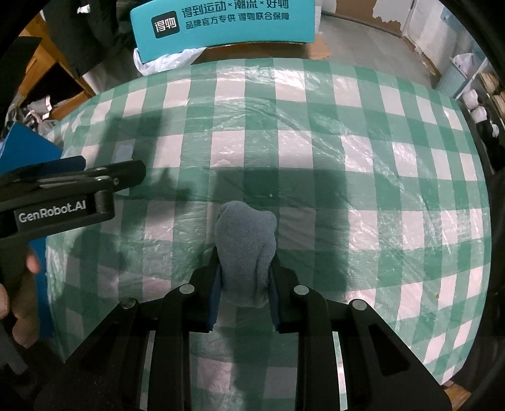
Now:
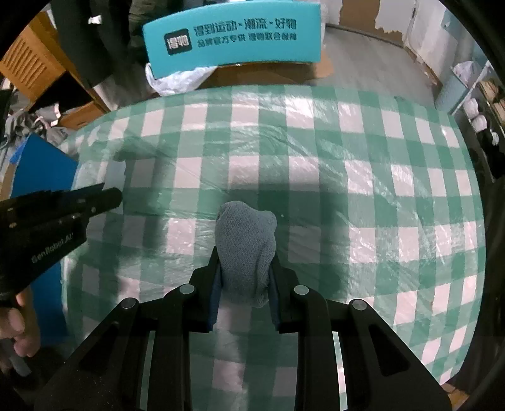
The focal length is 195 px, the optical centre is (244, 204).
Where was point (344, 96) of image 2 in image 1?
[339, 70]
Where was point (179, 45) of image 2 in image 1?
[166, 27]
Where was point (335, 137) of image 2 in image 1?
[330, 111]
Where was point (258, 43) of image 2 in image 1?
[248, 23]
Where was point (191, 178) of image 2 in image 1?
[172, 157]
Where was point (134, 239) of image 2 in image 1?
[113, 225]
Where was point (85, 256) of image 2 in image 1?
[66, 246]
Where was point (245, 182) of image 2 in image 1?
[229, 158]
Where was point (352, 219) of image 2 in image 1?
[351, 200]
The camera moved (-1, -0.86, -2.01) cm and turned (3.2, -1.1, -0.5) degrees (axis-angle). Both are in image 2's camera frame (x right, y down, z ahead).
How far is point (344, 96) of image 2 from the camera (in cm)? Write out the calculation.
In image 1: (339, 70)
Lens distortion: too large to triangulate
Depth by eye: about 17.7 cm
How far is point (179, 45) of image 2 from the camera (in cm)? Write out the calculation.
In image 1: (166, 27)
Lens distortion: too large to triangulate
Depth by eye: about 26.4 cm
